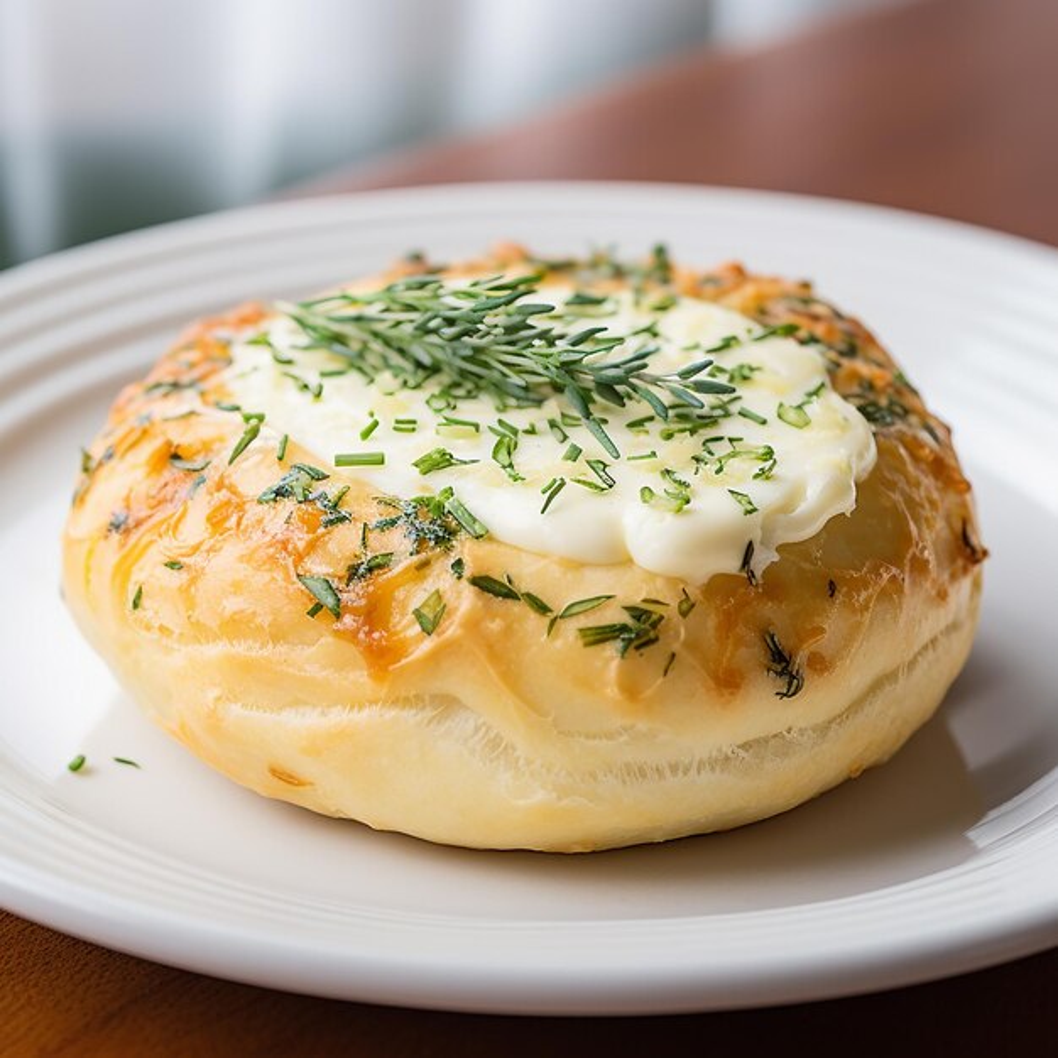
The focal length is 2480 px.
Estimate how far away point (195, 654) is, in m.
0.304
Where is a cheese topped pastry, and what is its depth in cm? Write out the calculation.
Location: (531, 551)
Edges: (65, 545), (977, 558)
Size in the image = sqrt((977 - 65)**2 + (558 - 545)**2) = 912 px
Physical size ~ 11.2 cm
Distance from the camera = focal length * physical size / size in the image = 2480 * 11.2 / 912 = 30.5 cm
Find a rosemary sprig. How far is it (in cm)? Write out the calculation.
Location: (494, 347)
Edges: (281, 306), (734, 391)
Size in the image = sqrt((734 - 281)**2 + (391 - 306)**2) = 461 px
Physical size ~ 6.1 cm
Distance from the camera = focal length * physical size / size in the image = 2480 * 6.1 / 461 = 32.8 cm
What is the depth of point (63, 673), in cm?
33.9
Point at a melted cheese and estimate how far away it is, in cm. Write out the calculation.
Location: (539, 457)
Edges: (235, 396), (869, 467)
Size in the image = sqrt((869 - 235)**2 + (467 - 396)**2) = 638 px
Physical size ~ 7.9 cm
Distance from the camera = focal length * physical size / size in the image = 2480 * 7.9 / 638 = 30.7 cm
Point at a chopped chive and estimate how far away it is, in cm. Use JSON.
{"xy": [438, 460], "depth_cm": 30.4}
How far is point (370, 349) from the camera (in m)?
0.336
